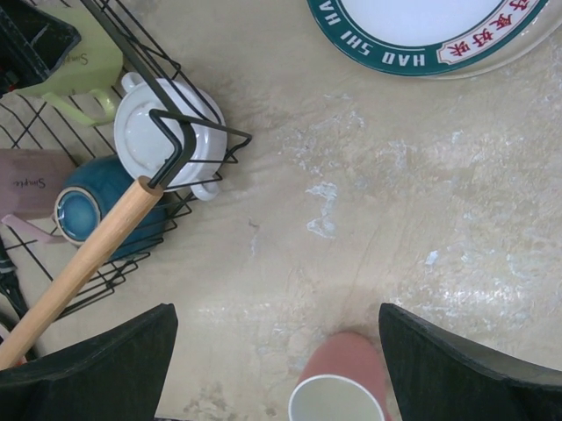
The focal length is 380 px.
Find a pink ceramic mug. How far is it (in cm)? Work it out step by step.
Location: (1, 183)
Opposite edges: (0, 222), (10, 149)
Apparent size = √((10 − 0)² + (222 − 149)²) = 74 px
Actual size ≈ 7.7 cm
Distance from the camera = focal length × actual size ÷ apparent size = 380 × 7.7 ÷ 74 = 39.5 cm
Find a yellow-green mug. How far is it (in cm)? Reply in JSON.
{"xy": [86, 74], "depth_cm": 35.1}
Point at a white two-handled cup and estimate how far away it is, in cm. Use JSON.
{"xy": [143, 144], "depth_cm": 36.2}
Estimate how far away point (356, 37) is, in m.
0.326
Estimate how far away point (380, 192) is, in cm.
38.0
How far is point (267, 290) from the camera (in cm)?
43.6
